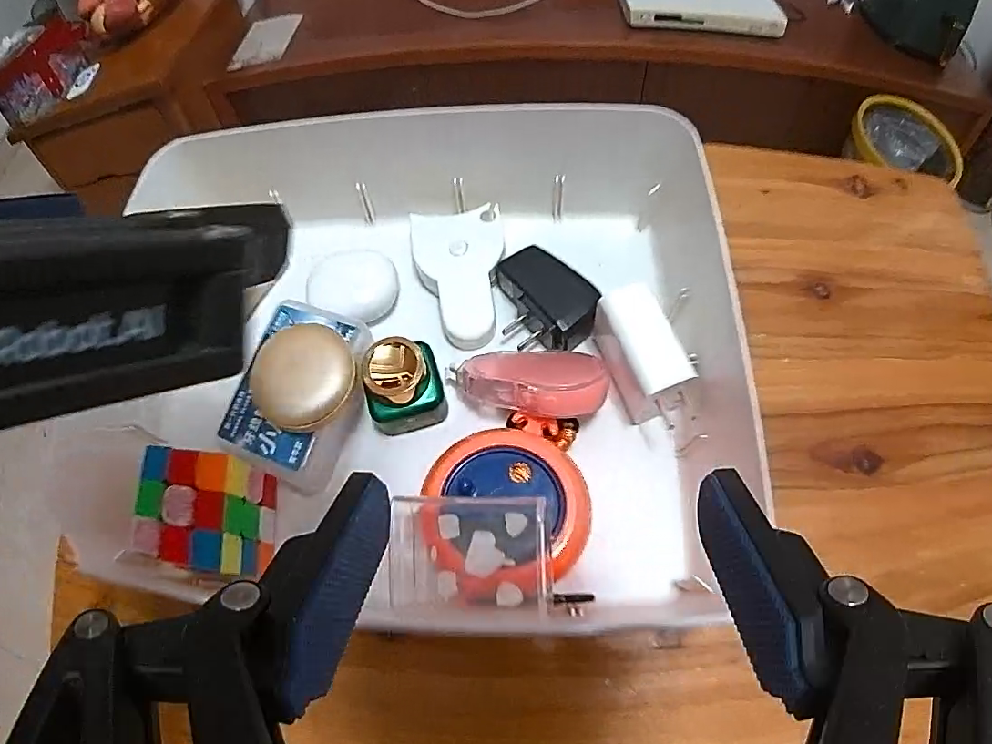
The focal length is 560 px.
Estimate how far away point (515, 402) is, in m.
0.26
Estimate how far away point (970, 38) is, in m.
1.02
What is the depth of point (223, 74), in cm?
89.1
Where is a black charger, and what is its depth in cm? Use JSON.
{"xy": [547, 296], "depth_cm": 29.0}
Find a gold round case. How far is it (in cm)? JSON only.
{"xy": [306, 374], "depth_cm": 24.1}
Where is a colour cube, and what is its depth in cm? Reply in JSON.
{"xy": [206, 511], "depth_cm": 20.4}
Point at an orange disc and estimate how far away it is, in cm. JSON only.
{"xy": [511, 493], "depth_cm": 23.3}
